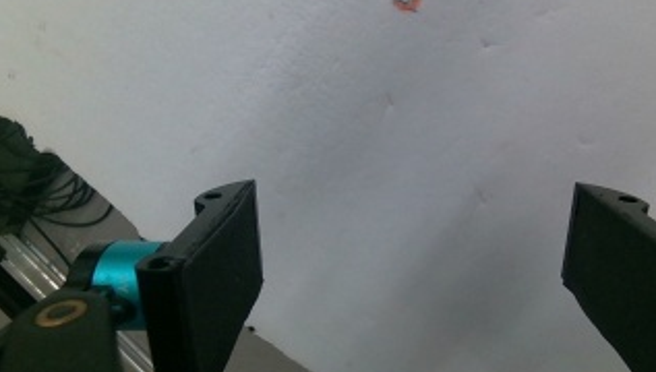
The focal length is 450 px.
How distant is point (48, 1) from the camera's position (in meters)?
0.192

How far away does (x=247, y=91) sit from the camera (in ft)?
0.550

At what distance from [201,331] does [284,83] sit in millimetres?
107

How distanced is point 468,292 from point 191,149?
11.6 centimetres

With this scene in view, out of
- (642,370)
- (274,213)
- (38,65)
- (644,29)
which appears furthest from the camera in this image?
(38,65)

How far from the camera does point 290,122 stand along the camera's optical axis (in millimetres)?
164

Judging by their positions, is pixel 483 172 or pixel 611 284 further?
pixel 483 172

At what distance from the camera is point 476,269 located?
14.8 centimetres

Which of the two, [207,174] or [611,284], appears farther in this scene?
[207,174]

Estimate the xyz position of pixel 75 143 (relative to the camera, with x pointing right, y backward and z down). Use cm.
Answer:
(-10.5, -19.7, -1.8)

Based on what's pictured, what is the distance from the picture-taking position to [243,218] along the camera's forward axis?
0.316 feet

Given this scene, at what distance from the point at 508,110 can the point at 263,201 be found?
9.3 centimetres

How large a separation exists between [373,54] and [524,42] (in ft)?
0.159

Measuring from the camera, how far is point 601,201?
3.46 inches

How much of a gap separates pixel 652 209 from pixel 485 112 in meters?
0.059

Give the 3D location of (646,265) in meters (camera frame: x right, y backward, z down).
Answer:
(0.056, -0.073, 0.014)

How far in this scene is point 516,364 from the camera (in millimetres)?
148

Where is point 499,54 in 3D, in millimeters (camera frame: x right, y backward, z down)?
(54, -137, -42)

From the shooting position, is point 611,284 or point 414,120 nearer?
point 611,284

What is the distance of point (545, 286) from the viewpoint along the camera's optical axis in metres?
0.142

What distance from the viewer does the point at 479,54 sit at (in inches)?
5.49

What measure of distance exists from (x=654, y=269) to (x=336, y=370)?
126 mm

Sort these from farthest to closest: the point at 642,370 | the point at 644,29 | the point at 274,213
1. the point at 274,213
2. the point at 644,29
3. the point at 642,370
